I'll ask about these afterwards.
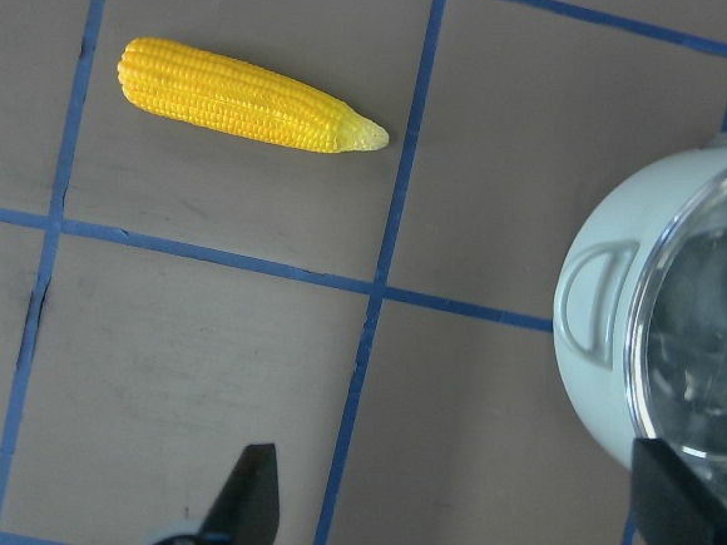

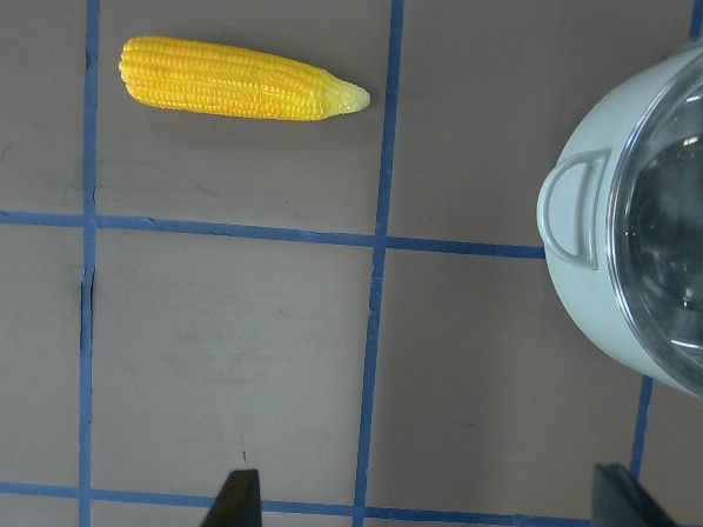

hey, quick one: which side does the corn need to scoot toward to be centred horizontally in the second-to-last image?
Right
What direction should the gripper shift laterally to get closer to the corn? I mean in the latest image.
Left
